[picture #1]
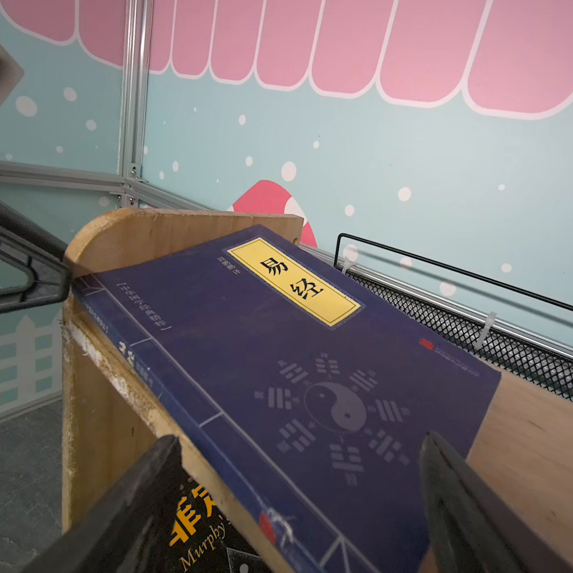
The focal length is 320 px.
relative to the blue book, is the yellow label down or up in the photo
Up.
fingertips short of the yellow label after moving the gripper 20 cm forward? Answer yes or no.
No.
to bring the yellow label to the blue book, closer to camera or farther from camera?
Closer.
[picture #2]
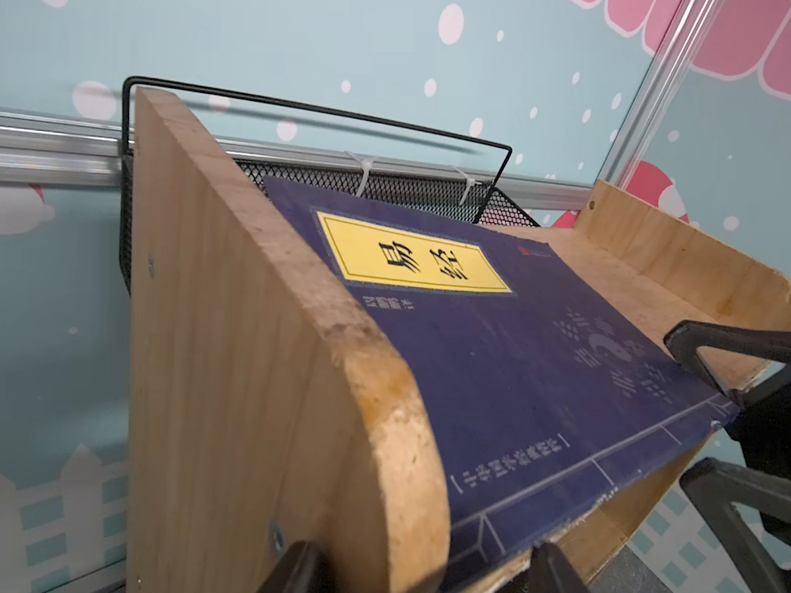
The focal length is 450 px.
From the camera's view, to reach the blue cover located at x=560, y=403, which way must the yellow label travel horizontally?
Right.
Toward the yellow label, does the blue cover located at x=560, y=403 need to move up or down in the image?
Up.
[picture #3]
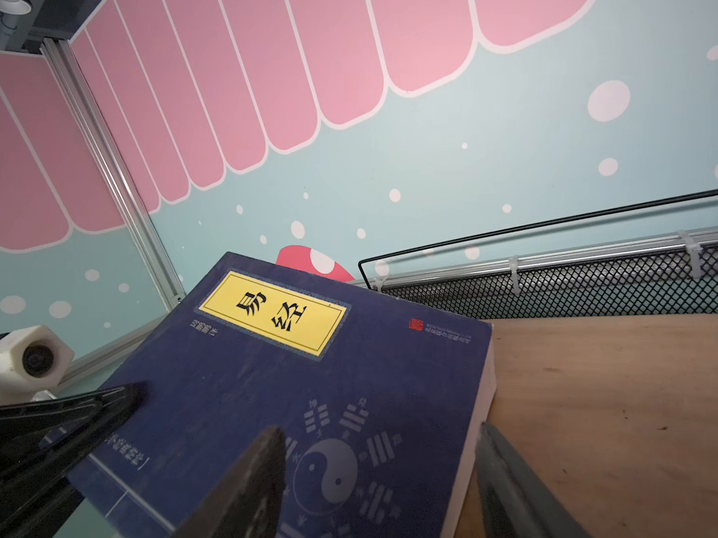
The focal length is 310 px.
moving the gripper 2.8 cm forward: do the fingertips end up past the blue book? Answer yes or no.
No.
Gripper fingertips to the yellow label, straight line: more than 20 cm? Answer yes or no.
No.
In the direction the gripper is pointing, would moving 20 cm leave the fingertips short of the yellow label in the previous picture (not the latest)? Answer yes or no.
No.
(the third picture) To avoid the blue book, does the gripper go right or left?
Right.
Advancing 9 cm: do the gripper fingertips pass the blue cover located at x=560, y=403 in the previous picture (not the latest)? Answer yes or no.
Yes.
